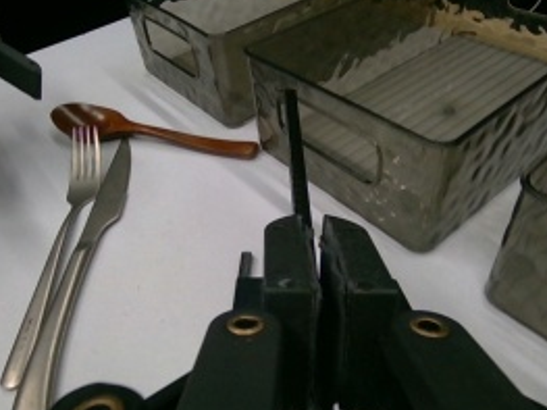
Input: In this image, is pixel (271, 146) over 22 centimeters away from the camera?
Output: Yes.
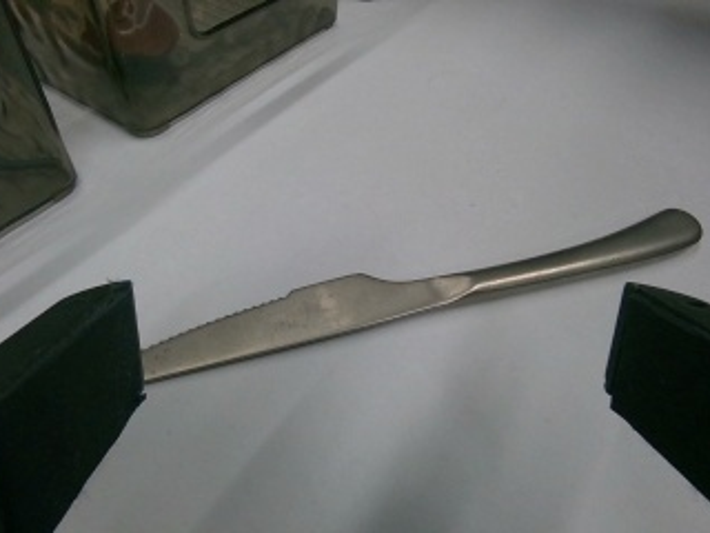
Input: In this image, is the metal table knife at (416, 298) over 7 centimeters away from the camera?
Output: Yes.
